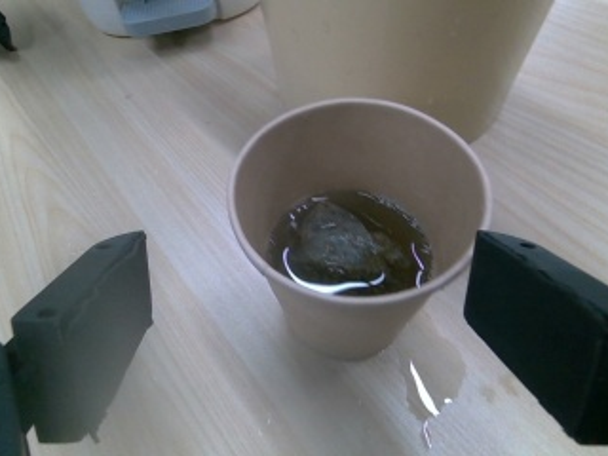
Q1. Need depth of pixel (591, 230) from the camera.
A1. It's roughly 202 mm from the lens.

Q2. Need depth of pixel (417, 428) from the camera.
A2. It's roughly 158 mm from the lens.

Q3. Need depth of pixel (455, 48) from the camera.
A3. It's roughly 171 mm from the lens.

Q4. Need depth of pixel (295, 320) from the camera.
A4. It's roughly 153 mm from the lens.

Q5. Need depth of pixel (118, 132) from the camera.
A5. It's roughly 259 mm from the lens.

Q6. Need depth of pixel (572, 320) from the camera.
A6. It's roughly 73 mm from the lens.

